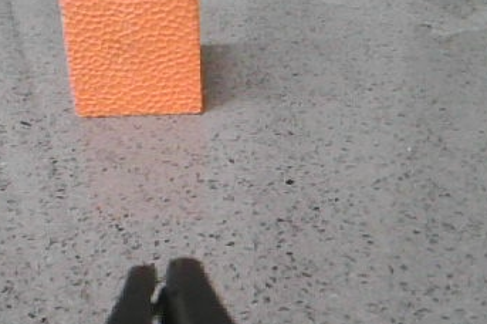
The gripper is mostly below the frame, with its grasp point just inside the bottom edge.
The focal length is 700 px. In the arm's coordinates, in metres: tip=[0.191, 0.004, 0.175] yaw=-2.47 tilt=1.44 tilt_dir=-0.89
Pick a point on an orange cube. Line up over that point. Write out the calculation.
Orange cube: at (132, 31)
Spot straight below the gripper: below the picture
Error right in the picture ≈ -0.017 m
Error up in the picture ≈ 0.197 m
Picture right, in the arm's axes = (cos(yaw), sin(yaw)) = (cos(-2.47), sin(-2.47)) = (-0.783, -0.622)
Picture up, in the arm's axes = (-sin(yaw), cos(yaw)) = (0.622, -0.783)
Move = error right × picture right + error up × picture up = -0.017 × (-0.783, -0.622) + 0.197 × (0.622, -0.783) = (0.136, -0.144) m
Target = tip + move = (0.191, 0.004) + (0.136, -0.144) = (0.327, -0.140) m
Length of the move = √(0.136² + (-0.144)²) = 0.198 m
Lined up to begin with (within 0.02 m)? 0.198 ≥ 0.02, so no
